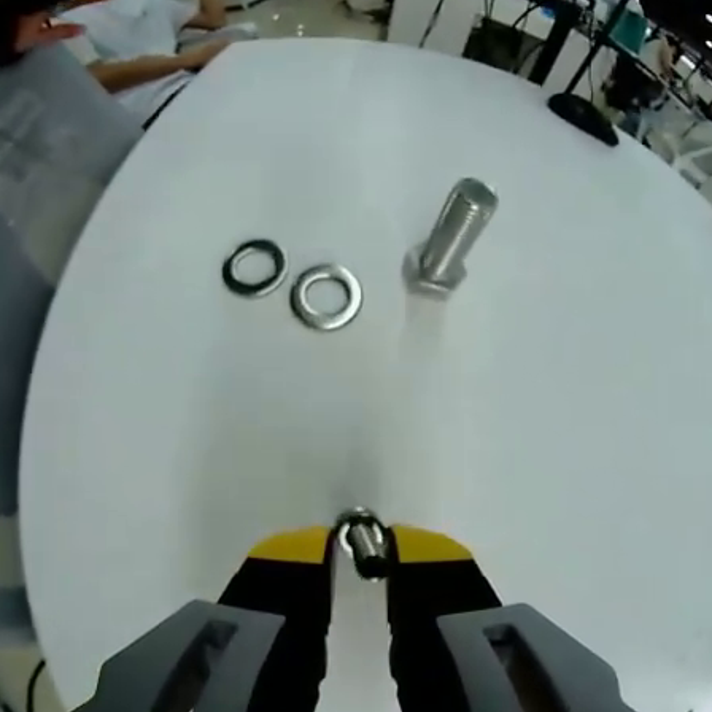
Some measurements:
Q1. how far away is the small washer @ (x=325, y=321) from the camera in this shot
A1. It's about 6.2in away.

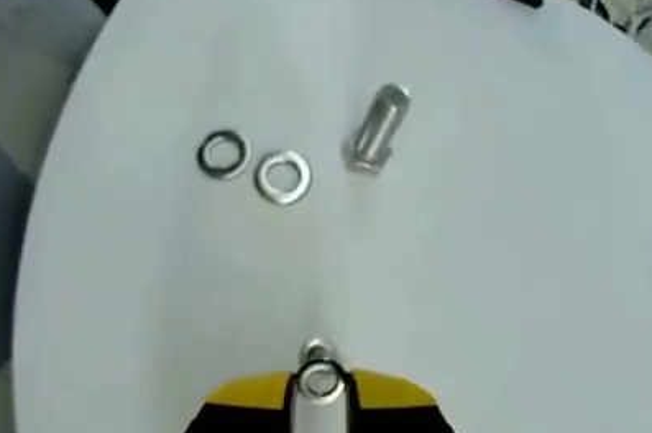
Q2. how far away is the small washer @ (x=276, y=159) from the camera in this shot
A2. It's about 8.7in away.

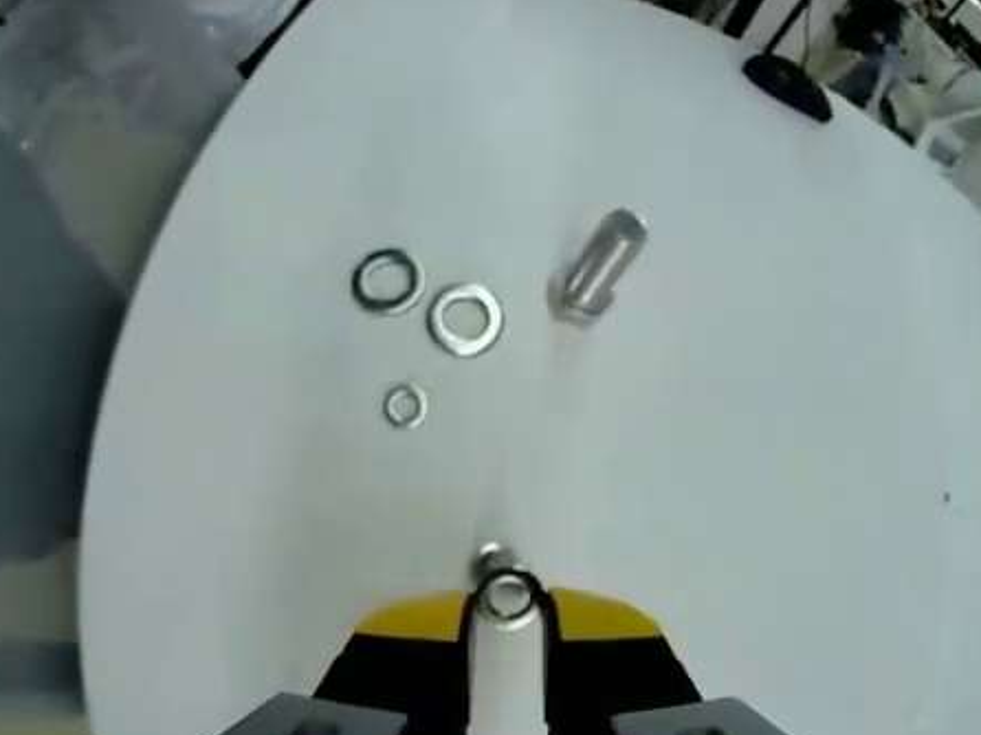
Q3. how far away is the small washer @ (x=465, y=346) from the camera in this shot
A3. It's about 8.4in away.

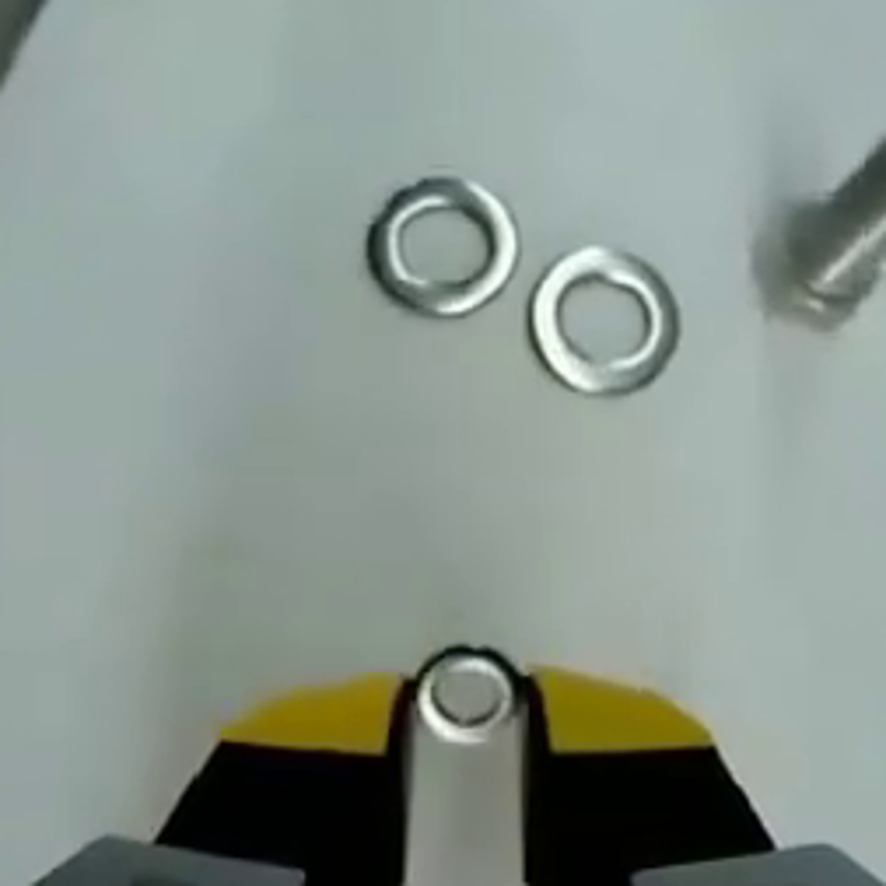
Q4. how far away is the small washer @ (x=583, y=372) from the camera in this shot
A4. It's about 6.5in away.

